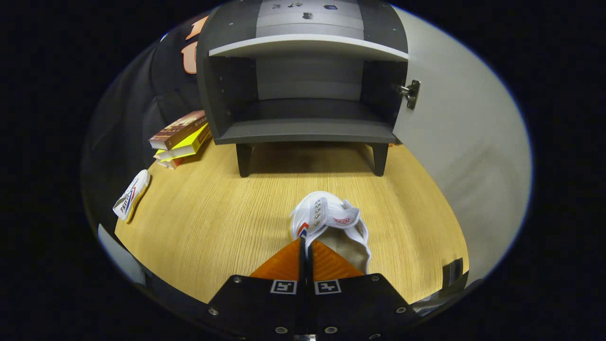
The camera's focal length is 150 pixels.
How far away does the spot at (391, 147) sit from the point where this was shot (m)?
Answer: 0.479
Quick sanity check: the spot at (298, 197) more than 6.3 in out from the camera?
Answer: yep
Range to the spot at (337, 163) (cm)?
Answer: 39.6
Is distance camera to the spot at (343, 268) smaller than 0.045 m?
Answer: nope
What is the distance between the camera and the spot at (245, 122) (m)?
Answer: 0.298
